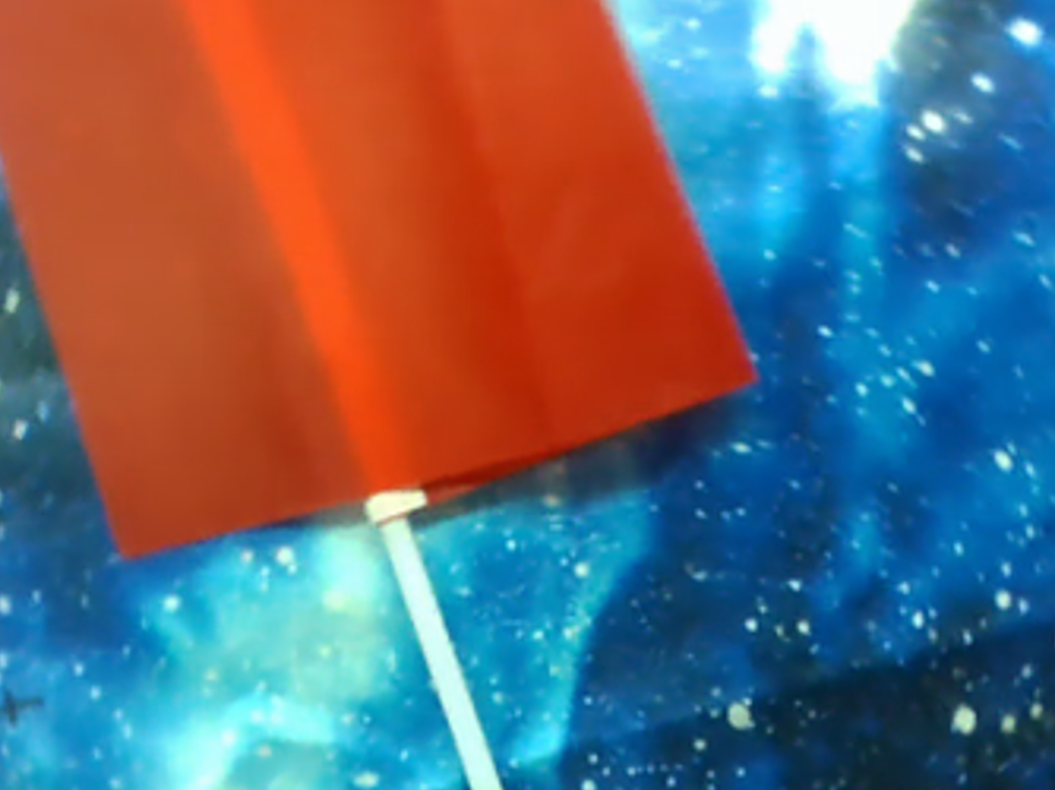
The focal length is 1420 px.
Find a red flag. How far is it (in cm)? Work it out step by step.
Location: (383, 295)
Edges: (33, 262), (633, 77)
Size in pixels = √((633 - 33)² + (262 - 77)²) = 628 px
Physical size ≈ 11.5 cm
Depth = focal length · physical size / size in pixels = 1420 · 11.5 / 628 = 26.0 cm
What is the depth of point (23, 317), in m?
0.26
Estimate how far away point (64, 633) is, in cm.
26.2
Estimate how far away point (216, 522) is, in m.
0.26
